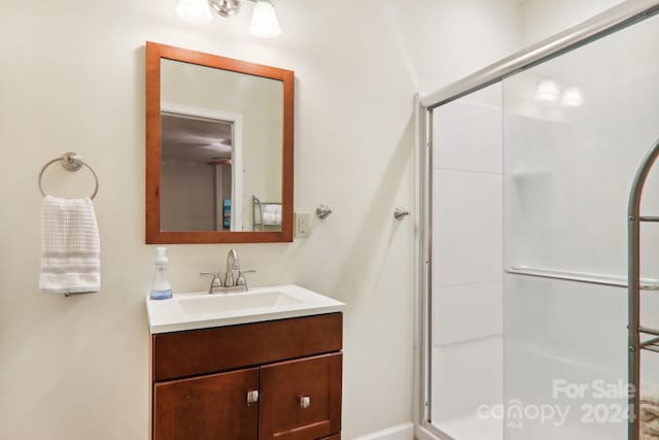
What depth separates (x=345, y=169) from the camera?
1821 mm

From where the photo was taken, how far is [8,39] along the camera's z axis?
4.03 ft

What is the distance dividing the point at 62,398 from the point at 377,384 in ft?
4.30

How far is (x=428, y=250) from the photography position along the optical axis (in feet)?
6.43

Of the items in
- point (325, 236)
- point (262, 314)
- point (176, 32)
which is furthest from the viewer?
point (325, 236)

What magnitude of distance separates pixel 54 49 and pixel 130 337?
102 centimetres

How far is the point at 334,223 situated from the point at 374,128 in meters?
0.52

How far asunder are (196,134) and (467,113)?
1.43m

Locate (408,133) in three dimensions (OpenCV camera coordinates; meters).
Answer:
(0.41, -0.45, 2.00)

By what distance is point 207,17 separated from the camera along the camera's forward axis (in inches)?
57.1

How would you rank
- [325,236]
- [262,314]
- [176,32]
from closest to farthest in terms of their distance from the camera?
[262,314] < [176,32] < [325,236]

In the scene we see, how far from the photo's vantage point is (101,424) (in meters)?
1.33

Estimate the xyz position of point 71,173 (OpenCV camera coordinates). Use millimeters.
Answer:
(-889, -160, 1313)

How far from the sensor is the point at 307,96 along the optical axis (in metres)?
1.72

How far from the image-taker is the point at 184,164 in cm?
146

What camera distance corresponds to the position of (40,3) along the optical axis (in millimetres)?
1266

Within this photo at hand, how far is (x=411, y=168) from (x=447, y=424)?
1.32 metres

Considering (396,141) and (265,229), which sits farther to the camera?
(396,141)

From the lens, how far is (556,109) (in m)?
1.55

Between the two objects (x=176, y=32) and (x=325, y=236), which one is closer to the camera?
(x=176, y=32)

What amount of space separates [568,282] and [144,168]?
1715mm

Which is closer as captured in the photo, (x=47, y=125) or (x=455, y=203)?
(x=47, y=125)

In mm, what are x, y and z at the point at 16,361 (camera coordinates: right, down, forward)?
(-1014, 458, 1236)
